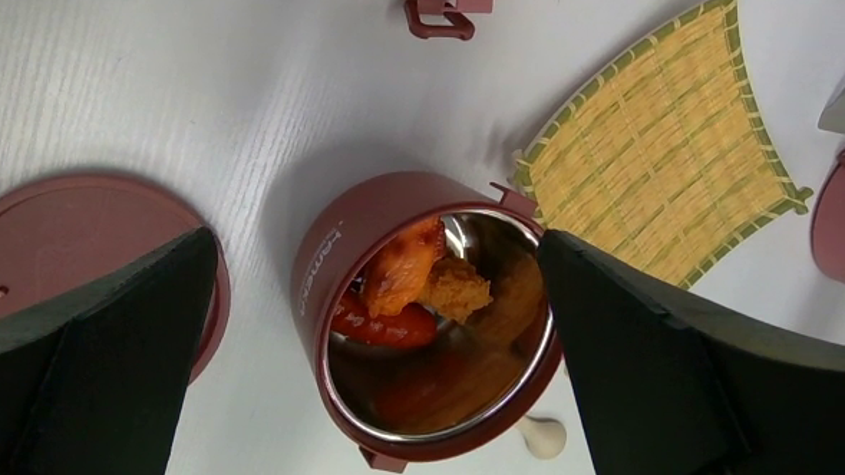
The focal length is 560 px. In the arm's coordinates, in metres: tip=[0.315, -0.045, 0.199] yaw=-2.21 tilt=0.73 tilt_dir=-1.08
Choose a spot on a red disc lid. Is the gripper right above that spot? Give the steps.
Red disc lid: pixel (59, 233)
Spot straight below the gripper: (266, 135)
Gap right in the image ≈ -0.110 m
Gap up in the image ≈ -0.045 m
Image right, in the arm's axes = (cos(yaw), sin(yaw)) = (cos(-2.21), sin(-2.21)) = (-0.597, -0.803)
Image up, in the arm's axes = (-sin(yaw), cos(yaw)) = (0.803, -0.597)
Move = gap right × image right + gap up × image up = -0.110 × (-0.597, -0.803) + (-0.045) × (0.803, -0.597) = (0.030, 0.115) m
New position = tip + move = (0.315, -0.045) + (0.030, 0.115) = (0.345, 0.070) m
Length of the move = √(0.030² + 0.115²) = 0.119 m
Lined up (within 0.02 m)? 0.119 ≥ 0.02, so no
